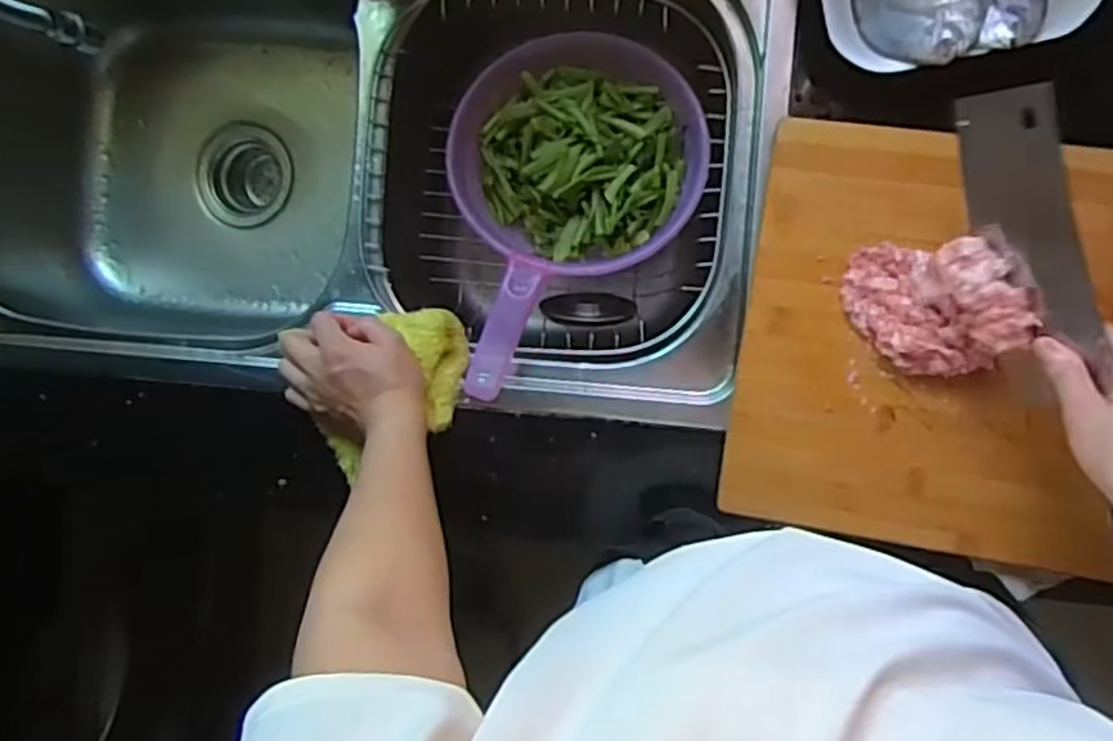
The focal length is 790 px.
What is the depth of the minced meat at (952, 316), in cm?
51.8
